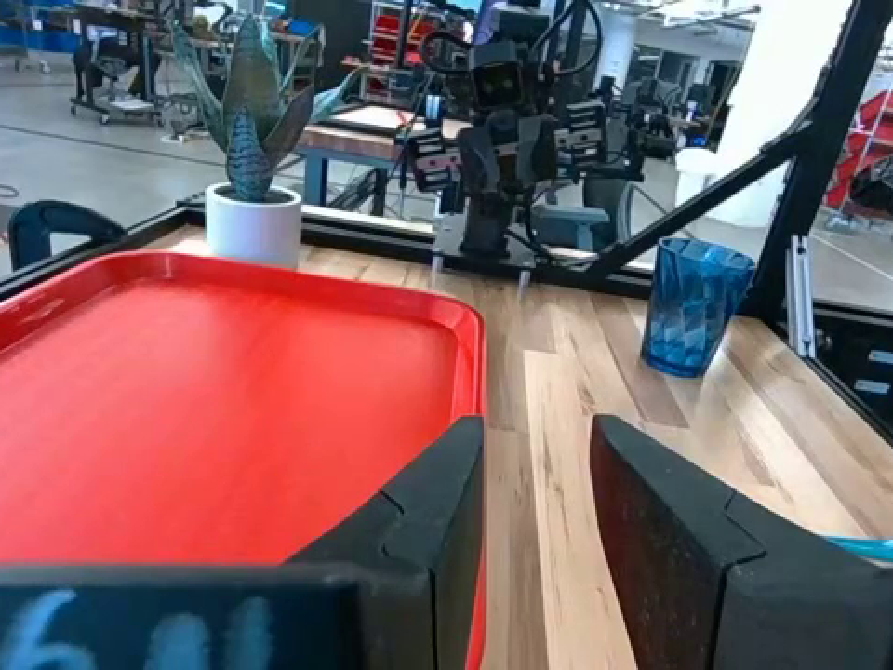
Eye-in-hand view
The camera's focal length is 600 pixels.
the blue cup seen at (702, 270) length - 12.6 centimeters
the blue cup seen at (702, 270) breadth - 7.1 centimeters
farther of the tray seen at (160, 417) and the blue cup seen at (702, 270) - The blue cup
